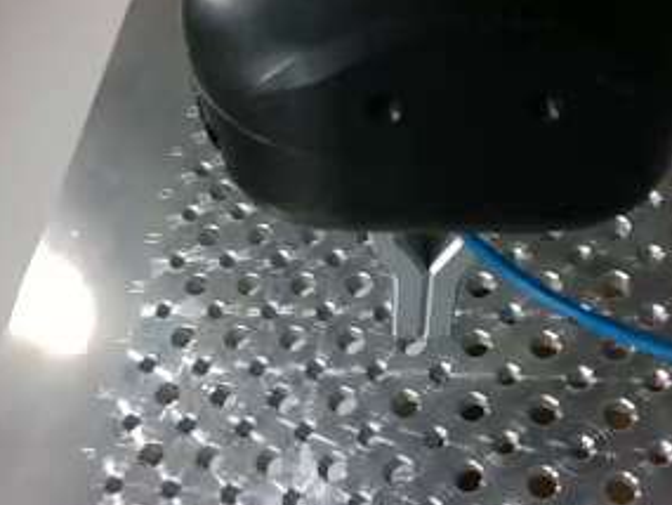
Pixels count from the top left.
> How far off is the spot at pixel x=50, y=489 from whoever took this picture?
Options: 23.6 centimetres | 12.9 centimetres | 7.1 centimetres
23.6 centimetres
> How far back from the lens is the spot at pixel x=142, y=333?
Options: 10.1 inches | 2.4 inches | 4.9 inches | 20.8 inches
10.1 inches
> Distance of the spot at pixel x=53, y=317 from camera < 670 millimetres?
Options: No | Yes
Yes
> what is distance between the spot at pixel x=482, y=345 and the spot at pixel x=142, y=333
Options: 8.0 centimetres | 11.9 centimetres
11.9 centimetres
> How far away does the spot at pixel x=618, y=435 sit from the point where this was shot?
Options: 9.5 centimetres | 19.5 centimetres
19.5 centimetres
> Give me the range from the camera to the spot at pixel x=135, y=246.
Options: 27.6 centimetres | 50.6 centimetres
27.6 centimetres
